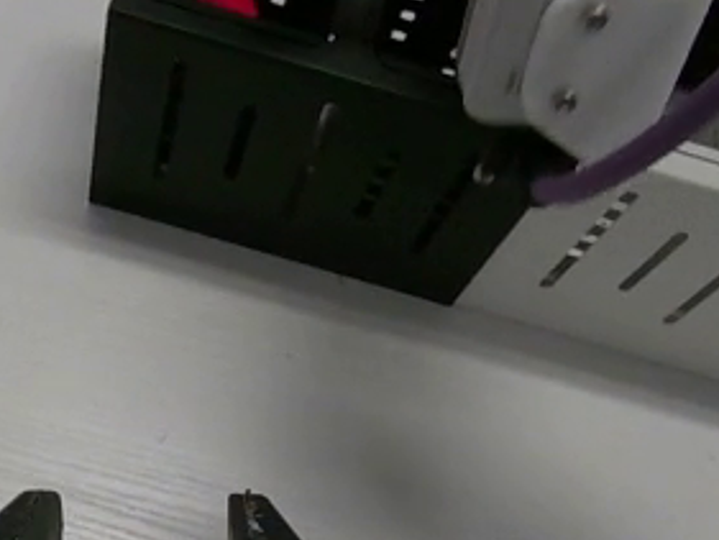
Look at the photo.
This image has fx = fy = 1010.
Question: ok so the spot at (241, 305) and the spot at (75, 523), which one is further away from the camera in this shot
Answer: the spot at (241, 305)

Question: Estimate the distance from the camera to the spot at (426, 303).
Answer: ~51.6 cm

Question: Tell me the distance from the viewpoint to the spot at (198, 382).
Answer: ~45.7 cm

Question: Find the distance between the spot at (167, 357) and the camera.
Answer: ~45.9 cm

